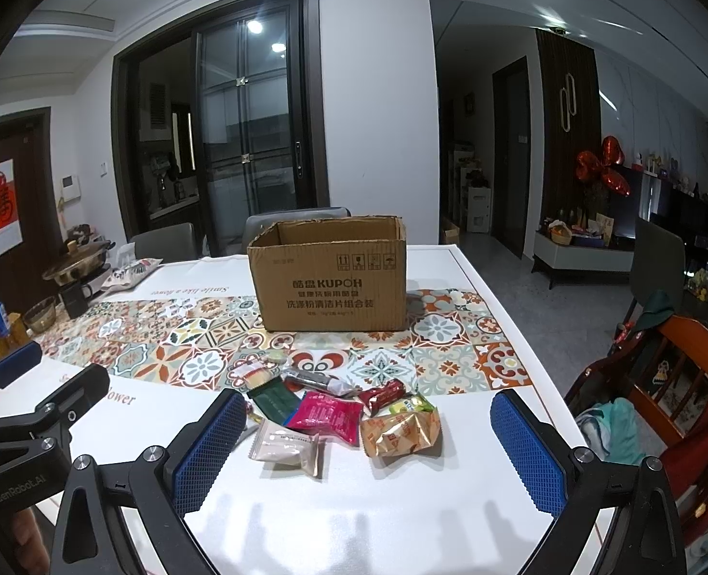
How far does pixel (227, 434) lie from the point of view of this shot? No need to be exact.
0.09 meters
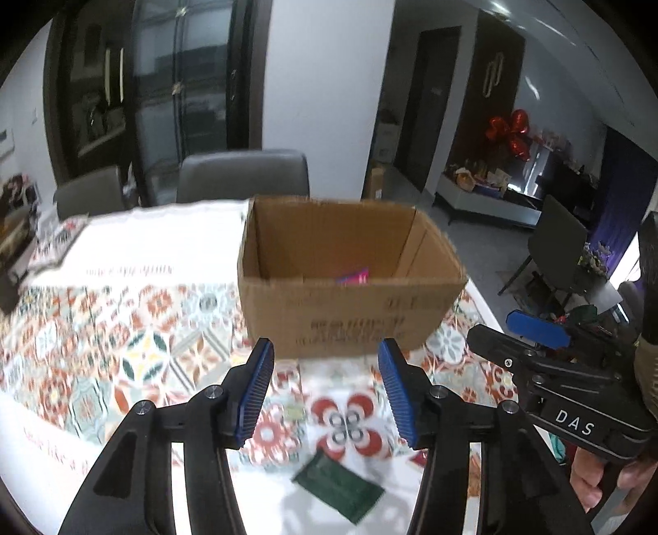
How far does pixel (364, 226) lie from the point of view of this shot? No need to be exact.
0.34 meters
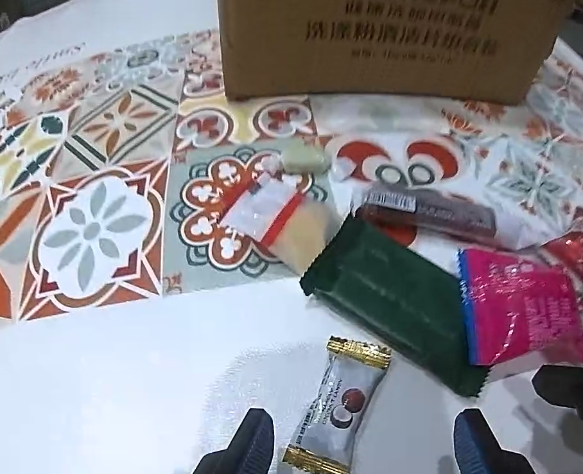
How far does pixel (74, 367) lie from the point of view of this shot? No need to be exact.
0.16 meters
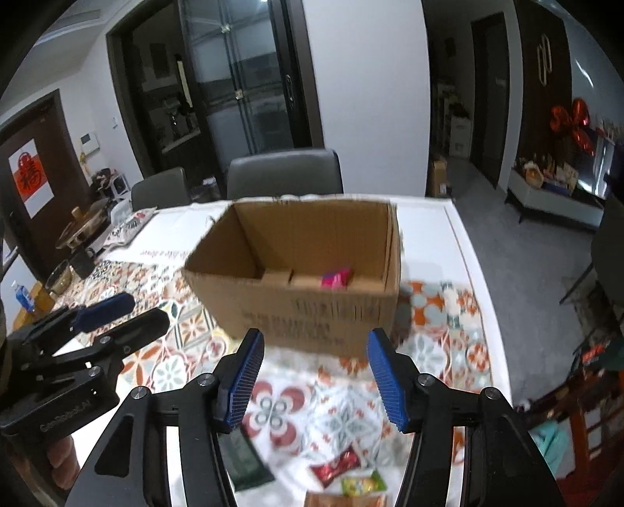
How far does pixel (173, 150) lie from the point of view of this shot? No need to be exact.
1.82 meters
